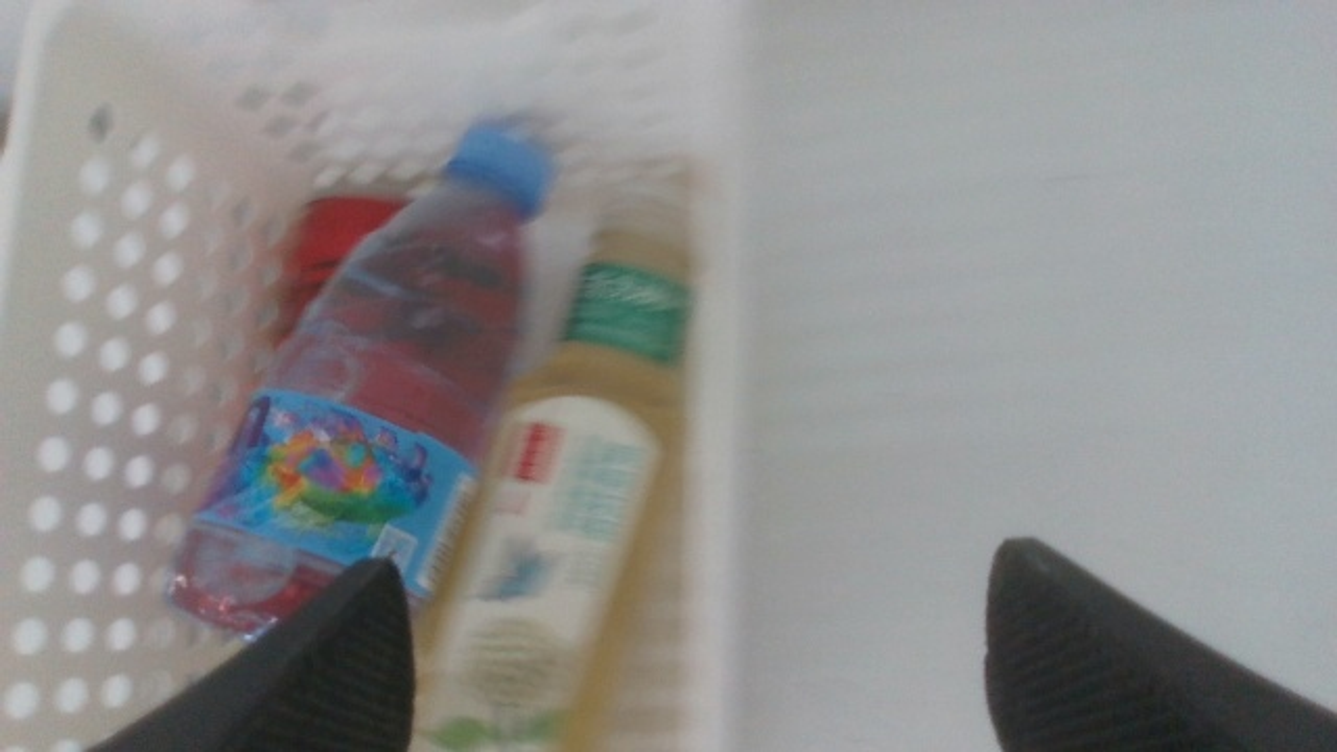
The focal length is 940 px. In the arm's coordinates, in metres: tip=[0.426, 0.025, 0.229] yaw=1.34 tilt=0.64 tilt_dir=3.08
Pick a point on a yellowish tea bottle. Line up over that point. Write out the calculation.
Yellowish tea bottle: at (569, 525)
Where the gripper would land: (776, 607)
Gap right in the image ≈ -0.051 m
Gap up in the image ≈ 0.024 m
Image right, in the arm's axes = (cos(yaw), sin(yaw)) = (cos(1.34), sin(1.34)) = (0.229, 0.973)
Image up, in the arm's axes = (-sin(yaw), cos(yaw)) = (-0.973, 0.229)
Move = gap right × image right + gap up × image up = -0.051 × (0.229, 0.973) + 0.024 × (-0.973, 0.229) = (-0.035, -0.044) m
New position = tip + move = (0.426, 0.025) + (-0.035, -0.044) = (0.391, -0.019) m
Length of the move = √((-0.035)² + (-0.044)²) = 0.056 m
Already lined up (within 0.02 m)? 0.056 ≥ 0.02, so no
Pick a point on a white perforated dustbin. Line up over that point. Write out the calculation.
White perforated dustbin: at (63, 314)
Where the gripper would land: (776, 607)
Gap right in the image ≈ -0.165 m
Gap up in the image ≈ 0.078 m
Image right, in the arm's axes = (cos(yaw), sin(yaw)) = (cos(1.34), sin(1.34)) = (0.229, 0.973)
Image up, in the arm's axes = (-sin(yaw), cos(yaw)) = (-0.973, 0.229)
Move = gap right × image right + gap up × image up = -0.165 × (0.229, 0.973) + 0.078 × (-0.973, 0.229) = (-0.114, -0.143) m
New position = tip + move = (0.426, 0.025) + (-0.114, -0.143) = (0.312, -0.118) m
Length of the move = √((-0.114)² + (-0.143)²) = 0.183 m
Already lined up (within 0.02 m)? 0.183 ≥ 0.02, so no
